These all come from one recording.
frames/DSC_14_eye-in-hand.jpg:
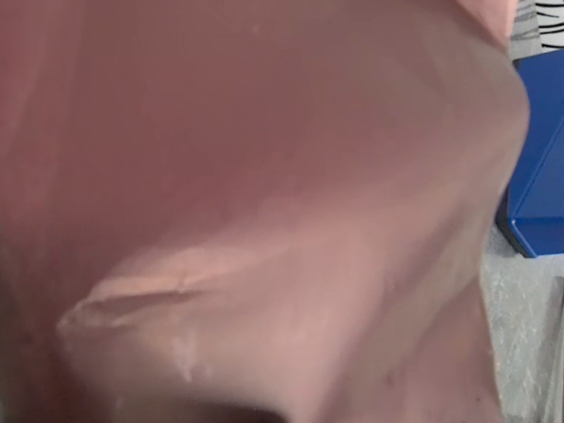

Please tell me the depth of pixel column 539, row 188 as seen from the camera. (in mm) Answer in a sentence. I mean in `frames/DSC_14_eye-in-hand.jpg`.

The estimated depth of pixel column 539, row 188 from the camera is 447 mm.

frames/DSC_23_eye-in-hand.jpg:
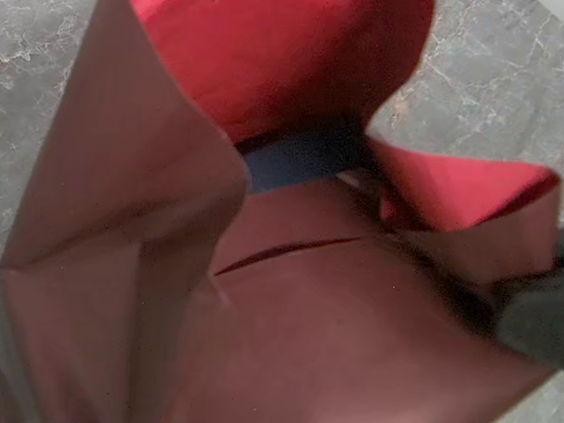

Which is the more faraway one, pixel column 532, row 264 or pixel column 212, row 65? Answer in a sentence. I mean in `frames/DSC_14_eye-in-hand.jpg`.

Of pixel column 532, row 264 and pixel column 212, row 65, the one farther from the camera is pixel column 532, row 264.

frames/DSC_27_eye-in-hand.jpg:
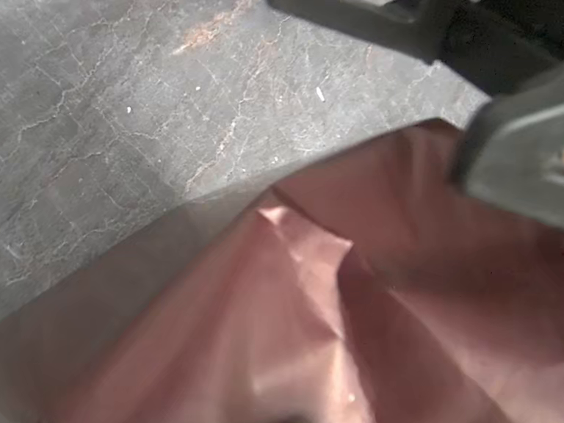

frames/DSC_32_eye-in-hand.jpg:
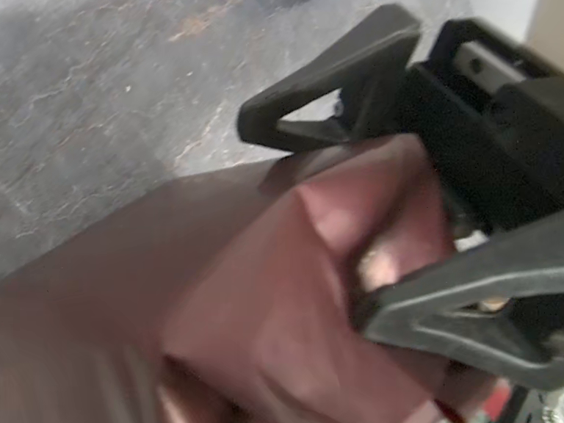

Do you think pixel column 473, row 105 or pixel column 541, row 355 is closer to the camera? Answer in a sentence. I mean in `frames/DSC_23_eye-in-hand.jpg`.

For pixel column 473, row 105 versus pixel column 541, row 355, closer to the camera is pixel column 541, row 355.

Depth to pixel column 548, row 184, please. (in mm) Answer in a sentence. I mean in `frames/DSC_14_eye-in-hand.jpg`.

The distance from the camera to pixel column 548, row 184 is 445 mm.

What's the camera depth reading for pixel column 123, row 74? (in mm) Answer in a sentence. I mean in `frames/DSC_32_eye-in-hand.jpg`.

From the lens, pixel column 123, row 74 is about 250 mm away.

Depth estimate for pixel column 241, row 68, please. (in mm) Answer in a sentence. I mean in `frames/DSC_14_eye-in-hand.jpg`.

Along the camera's viewing axis, pixel column 241, row 68 is 86 mm out.

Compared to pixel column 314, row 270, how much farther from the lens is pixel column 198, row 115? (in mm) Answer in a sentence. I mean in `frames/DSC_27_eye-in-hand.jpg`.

Relative to the camera, pixel column 198, row 115 is deeper than pixel column 314, row 270 by 153 mm.

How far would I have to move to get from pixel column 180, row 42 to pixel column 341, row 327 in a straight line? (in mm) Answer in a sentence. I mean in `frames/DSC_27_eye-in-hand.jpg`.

The Euclidean distance from pixel column 180, row 42 to pixel column 341, row 327 measures 196 mm.

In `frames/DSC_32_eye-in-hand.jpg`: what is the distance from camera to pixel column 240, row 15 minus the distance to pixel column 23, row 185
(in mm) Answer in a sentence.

The additional distance from the camera to pixel column 240, row 15, beyond pixel column 23, row 185, is 125 mm.

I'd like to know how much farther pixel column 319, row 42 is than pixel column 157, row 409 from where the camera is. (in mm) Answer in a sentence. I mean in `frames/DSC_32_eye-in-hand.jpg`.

With pixel column 157, row 409 set to zero depth, pixel column 319, row 42 sits at 281 mm.

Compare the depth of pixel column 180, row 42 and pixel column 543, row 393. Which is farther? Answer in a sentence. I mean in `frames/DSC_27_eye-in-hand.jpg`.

Of the pair pixel column 180, row 42 and pixel column 543, row 393, the one farther out is pixel column 180, row 42.

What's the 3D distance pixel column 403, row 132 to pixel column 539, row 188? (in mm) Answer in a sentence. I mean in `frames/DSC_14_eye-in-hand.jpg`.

Taking depth into account, pixel column 403, row 132 and pixel column 539, row 188 are 373 mm apart.

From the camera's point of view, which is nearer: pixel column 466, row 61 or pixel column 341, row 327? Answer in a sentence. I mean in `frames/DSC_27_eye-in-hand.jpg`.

In the depth comparison of pixel column 466, row 61 and pixel column 341, row 327, the closer one is pixel column 341, row 327.

